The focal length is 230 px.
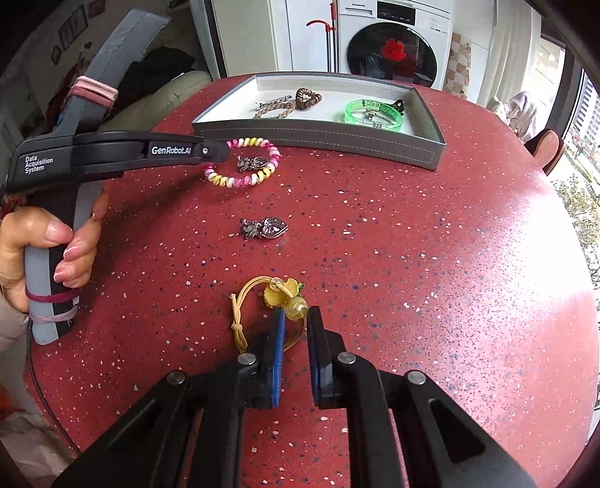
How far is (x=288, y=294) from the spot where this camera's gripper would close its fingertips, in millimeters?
16

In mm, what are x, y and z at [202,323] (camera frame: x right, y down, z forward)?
(-61, 45, 142)

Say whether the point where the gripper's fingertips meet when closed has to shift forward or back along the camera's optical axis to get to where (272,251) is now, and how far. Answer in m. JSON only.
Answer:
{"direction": "forward", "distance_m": 0.037}

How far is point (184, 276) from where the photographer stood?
162mm

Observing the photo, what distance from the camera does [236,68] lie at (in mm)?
801

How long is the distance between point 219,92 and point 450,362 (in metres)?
0.568

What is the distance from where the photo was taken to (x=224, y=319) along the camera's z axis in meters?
0.143

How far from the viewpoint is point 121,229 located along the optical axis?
199mm

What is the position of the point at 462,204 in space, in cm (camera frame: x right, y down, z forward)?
(16.6, -5.1, 17.8)

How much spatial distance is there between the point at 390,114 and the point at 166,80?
1.200 meters

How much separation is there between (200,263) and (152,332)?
2.57 inches

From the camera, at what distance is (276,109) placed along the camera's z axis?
11.28 inches

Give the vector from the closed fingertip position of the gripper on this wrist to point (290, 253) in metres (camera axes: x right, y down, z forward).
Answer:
(-0.003, -0.038, 0.035)

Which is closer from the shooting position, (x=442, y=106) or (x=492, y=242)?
(x=492, y=242)

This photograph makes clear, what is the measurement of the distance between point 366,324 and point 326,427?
0.224 feet

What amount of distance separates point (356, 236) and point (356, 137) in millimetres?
110

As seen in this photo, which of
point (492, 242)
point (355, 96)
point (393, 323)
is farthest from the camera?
point (355, 96)

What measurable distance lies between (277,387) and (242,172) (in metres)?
0.203

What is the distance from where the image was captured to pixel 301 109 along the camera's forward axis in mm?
278

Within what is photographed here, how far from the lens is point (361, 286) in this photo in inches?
5.80

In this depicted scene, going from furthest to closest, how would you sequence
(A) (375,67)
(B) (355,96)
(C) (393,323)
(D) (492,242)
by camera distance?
(A) (375,67)
(B) (355,96)
(D) (492,242)
(C) (393,323)

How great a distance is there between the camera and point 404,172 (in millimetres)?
203

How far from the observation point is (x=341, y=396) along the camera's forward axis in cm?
6.1

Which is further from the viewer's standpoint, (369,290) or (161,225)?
(161,225)

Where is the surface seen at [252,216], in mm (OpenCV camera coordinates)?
(-34, -33, 186)

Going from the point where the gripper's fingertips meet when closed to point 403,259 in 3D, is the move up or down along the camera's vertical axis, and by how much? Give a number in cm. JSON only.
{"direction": "up", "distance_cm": 3.4}

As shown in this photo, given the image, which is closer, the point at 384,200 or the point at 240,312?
the point at 240,312
